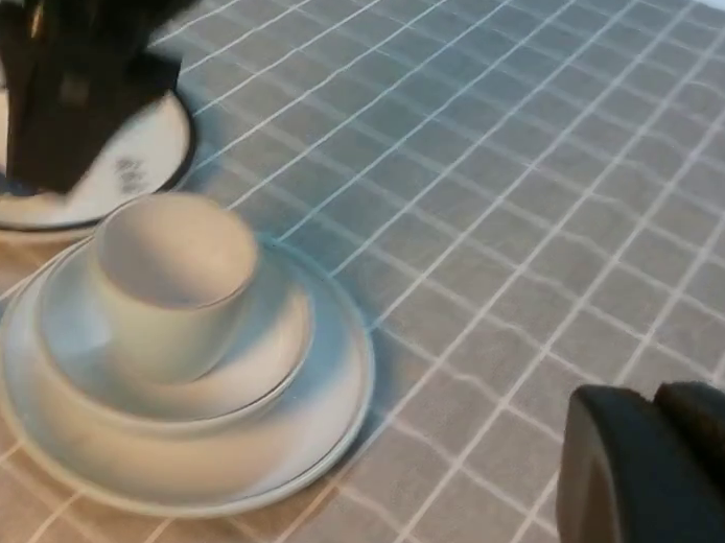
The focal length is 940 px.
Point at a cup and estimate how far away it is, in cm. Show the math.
Position in the image: (172, 242)
Edge pixels: (137, 373), (193, 194)
Size in pixels = sqrt((193 - 137)**2 + (373 - 194)**2) = 188 px
True size ~ 8.6 cm
Depth = focal length * true size / size in pixels = 940 * 8.6 / 188 = 43.0 cm
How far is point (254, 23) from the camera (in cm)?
73.9
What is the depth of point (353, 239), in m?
0.56
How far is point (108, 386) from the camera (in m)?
0.44
